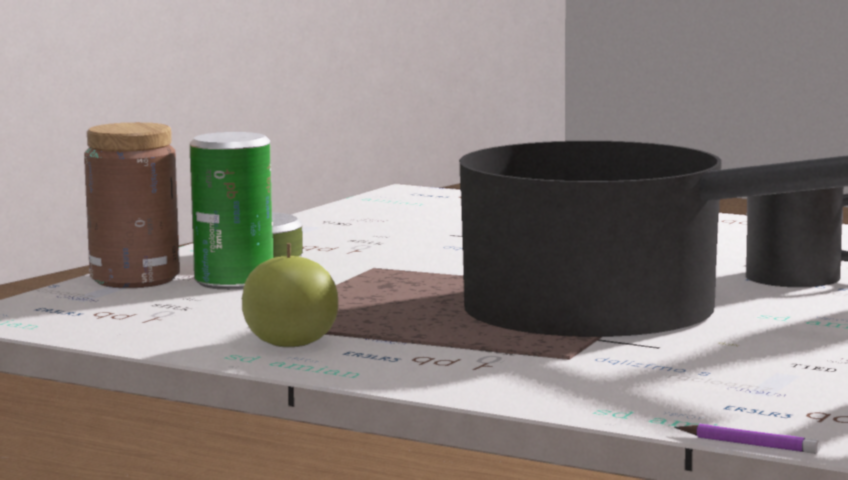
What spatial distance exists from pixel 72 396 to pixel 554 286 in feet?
8.889

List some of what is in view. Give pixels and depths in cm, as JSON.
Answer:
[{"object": "pot", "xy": [604, 232], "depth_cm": 139.1}, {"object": "can", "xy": [230, 207], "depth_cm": 156.8}]

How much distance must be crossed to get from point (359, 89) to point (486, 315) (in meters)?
4.591

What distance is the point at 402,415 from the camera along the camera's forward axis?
4.147 feet

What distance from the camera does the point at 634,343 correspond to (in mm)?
1400

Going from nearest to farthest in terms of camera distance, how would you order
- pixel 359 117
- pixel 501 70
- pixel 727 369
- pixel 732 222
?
pixel 727 369 → pixel 732 222 → pixel 359 117 → pixel 501 70

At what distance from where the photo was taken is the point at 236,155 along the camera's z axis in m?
1.560

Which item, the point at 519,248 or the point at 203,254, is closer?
the point at 519,248

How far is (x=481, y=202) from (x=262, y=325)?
190 millimetres

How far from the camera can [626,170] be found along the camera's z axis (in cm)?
157.1

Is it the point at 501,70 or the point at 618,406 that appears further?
the point at 501,70

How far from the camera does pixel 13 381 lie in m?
4.091

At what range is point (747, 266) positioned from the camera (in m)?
1.602

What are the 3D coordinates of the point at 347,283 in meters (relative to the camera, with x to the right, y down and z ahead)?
(-0.063, 0.036, 1.591)

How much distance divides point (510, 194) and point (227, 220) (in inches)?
10.85

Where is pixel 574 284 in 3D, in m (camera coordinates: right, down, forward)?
(0.109, 0.032, 1.401)

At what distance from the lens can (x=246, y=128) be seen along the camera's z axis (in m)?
5.641

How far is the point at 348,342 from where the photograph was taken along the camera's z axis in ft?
4.633
